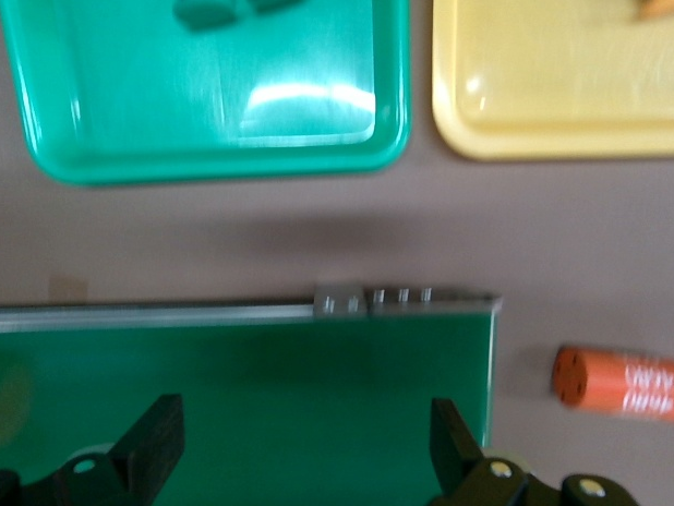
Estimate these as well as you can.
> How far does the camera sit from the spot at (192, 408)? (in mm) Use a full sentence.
The camera is separated from the spot at (192, 408) by 262 millimetres.
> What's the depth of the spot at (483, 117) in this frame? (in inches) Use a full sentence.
From where the picture was taken, the spot at (483, 117) is about 11.4 inches away.
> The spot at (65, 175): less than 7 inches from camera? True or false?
false
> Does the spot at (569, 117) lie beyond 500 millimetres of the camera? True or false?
false
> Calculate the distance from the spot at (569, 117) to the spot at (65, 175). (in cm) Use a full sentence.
The direct distance between the spot at (569, 117) and the spot at (65, 175) works out to 34.6 centimetres.
